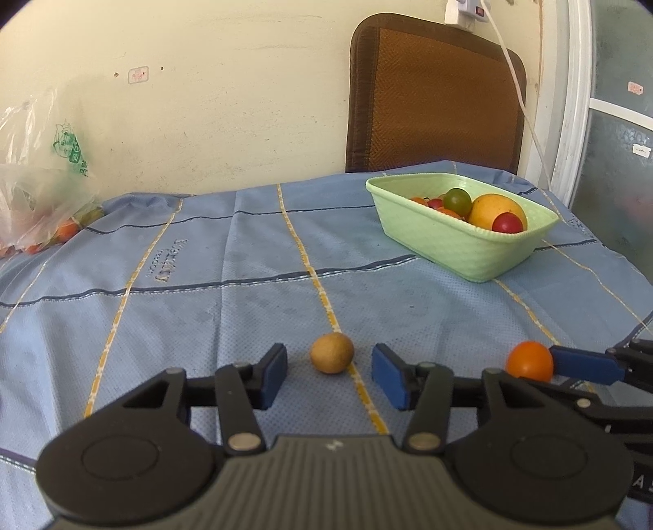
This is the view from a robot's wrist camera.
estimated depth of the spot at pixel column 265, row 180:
453 mm
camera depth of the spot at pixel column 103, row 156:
343 mm
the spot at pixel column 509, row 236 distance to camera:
194 mm
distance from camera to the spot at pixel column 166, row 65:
304 mm
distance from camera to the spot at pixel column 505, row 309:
205 mm
